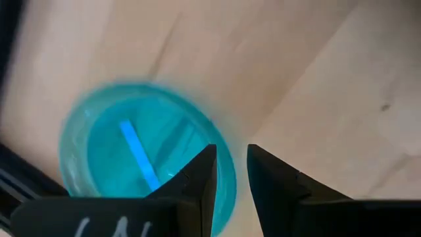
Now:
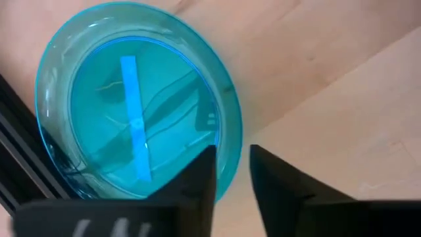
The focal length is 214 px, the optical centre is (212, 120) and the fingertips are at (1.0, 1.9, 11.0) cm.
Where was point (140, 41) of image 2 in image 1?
[129, 106]
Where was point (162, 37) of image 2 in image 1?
[145, 100]
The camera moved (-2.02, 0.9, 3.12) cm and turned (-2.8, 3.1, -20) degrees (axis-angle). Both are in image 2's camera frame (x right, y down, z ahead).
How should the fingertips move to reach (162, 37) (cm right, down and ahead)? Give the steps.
Same point in image 1: (145, 100)
Lens distortion: small
Without the rotation = (145, 100) rotated by (2.8, -3.1, 20) degrees = (145, 65)
Parallax in y = 65 - 37 = 28 px
Pixels from centre = 65 - 120 = -55 px
Depth = (focal length * move down - pixels from centre * move ahead) / parallax = (214 * 0.9 - (-55) * 3.12) / 28 = (192.6 - (-171.6)) / 28 = 364.2 / 28 = 13.0 cm
Right of the camera = (x - centre x) * depth / focal length = (162 - 212) * 13.0 / 214 = -3.0 cm
Down from the camera = (y - centre y) * depth / focal length = (37 - 120) * 13.0 / 214 = -5.0 cm
From the fingertips = (right, down, depth) - fingertips = (-3.0, -5.0, 13.0) - (1.0, 1.9, 11.0) = (-4.0, -6.9, 2.0) cm
Would the fingertips close on that exact spot? no
